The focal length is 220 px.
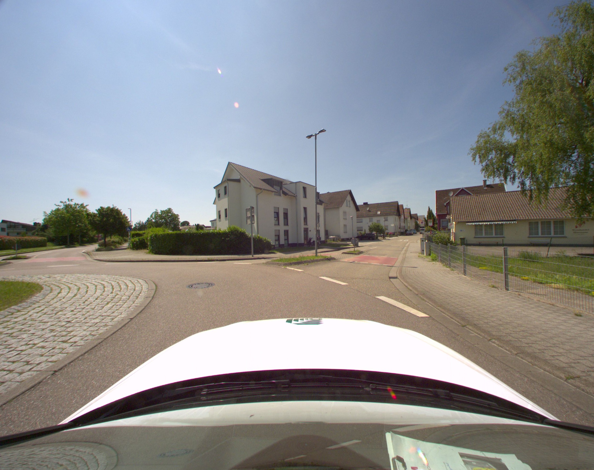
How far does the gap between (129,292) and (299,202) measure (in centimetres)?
2495

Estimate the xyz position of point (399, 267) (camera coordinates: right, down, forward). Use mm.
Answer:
(4940, 1658, 11131)

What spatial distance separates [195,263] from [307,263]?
7009 mm

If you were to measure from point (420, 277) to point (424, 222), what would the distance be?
3819 centimetres

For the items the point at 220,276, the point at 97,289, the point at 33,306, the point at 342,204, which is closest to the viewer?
the point at 33,306

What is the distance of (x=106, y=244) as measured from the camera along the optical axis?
1337 inches

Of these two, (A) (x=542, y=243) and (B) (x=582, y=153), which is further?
(A) (x=542, y=243)

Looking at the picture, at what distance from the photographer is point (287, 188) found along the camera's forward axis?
101 ft

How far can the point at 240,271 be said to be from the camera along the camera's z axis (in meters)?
9.31

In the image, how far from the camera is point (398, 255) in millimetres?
17518

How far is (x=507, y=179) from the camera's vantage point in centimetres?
1514

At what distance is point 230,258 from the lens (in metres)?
16.2

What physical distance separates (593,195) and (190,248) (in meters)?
25.6

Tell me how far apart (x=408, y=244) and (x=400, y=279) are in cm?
2550

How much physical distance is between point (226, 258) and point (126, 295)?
10444mm

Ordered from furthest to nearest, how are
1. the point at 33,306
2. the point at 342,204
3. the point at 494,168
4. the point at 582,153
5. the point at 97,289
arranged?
the point at 342,204 > the point at 494,168 > the point at 582,153 > the point at 97,289 > the point at 33,306

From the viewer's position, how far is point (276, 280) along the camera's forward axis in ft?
24.7

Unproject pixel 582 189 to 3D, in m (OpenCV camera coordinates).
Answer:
(14.26, -2.20, 11.28)

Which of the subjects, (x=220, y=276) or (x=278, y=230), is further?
(x=278, y=230)

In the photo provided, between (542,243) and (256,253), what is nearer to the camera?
(256,253)

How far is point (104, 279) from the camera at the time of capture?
7942 millimetres

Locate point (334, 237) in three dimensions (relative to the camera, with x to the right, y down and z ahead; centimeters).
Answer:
(636, 75, 4202)

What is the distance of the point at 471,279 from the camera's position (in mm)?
7326
